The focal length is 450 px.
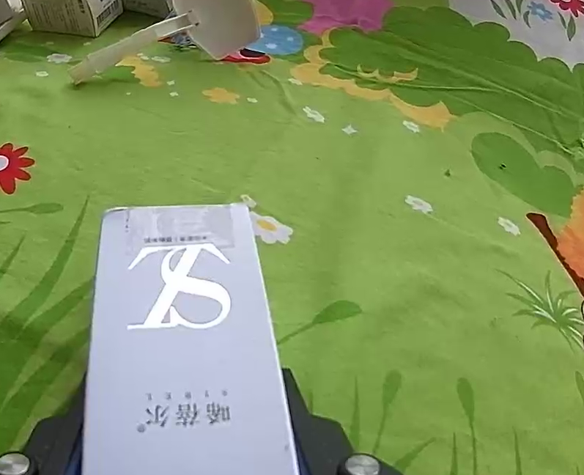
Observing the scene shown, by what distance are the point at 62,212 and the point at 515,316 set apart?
189 mm

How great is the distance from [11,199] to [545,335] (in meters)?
0.232

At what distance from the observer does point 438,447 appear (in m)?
0.125

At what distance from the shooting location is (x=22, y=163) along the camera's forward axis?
0.181 meters

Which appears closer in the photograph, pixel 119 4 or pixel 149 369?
pixel 149 369

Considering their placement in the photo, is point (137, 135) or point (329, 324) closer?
point (329, 324)

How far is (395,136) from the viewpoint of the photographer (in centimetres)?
24.0

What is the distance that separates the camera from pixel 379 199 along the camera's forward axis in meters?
0.200

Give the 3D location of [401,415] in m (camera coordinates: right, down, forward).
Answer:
(0.036, 0.054, 0.130)

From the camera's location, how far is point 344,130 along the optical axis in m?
0.236

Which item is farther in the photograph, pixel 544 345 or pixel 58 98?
pixel 58 98

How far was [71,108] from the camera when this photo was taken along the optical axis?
0.218m

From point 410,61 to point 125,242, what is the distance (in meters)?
0.253

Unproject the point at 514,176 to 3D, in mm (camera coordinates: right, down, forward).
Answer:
(130, -36, 237)

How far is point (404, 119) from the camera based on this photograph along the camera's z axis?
0.254m

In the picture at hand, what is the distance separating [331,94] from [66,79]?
16.3cm

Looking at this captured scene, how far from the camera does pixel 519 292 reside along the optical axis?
0.178m
